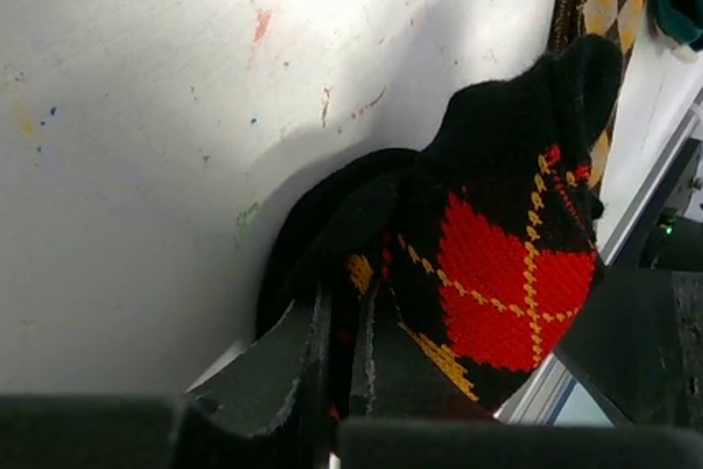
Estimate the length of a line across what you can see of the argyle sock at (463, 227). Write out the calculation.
Physical span ≈ 5.3 cm
Endpoints: (416, 155), (546, 353)
Apparent span = sqrt((546 - 416)^2 + (353 - 155)^2) = 237 px
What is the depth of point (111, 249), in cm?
11.1
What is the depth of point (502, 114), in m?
0.131
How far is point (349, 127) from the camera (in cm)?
15.4
